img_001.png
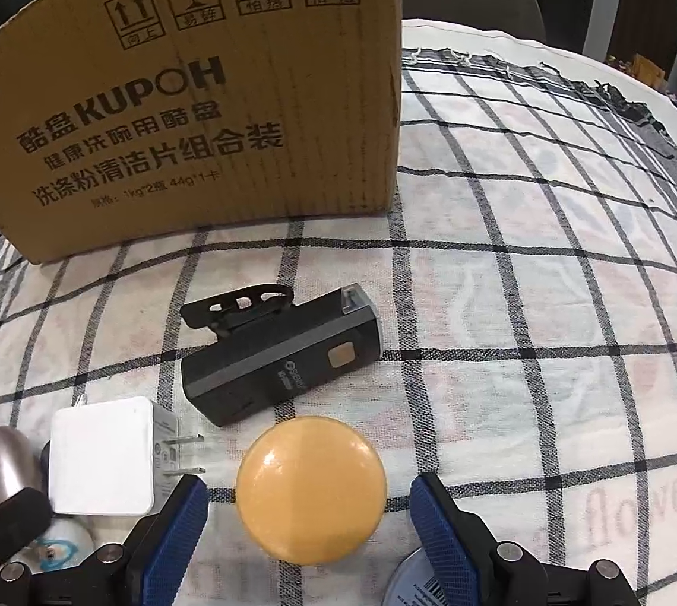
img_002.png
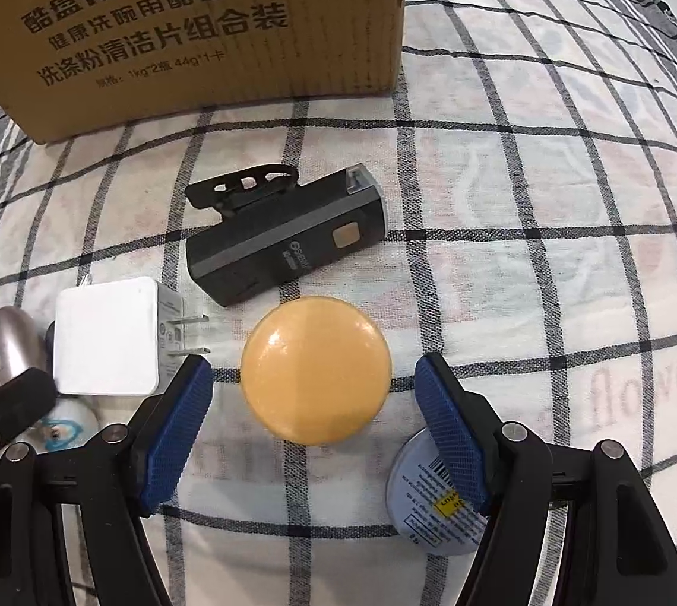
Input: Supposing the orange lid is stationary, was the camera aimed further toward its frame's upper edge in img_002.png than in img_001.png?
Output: No.
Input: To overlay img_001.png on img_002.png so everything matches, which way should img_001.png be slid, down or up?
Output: Up.
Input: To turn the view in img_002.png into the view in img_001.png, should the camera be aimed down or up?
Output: Up.
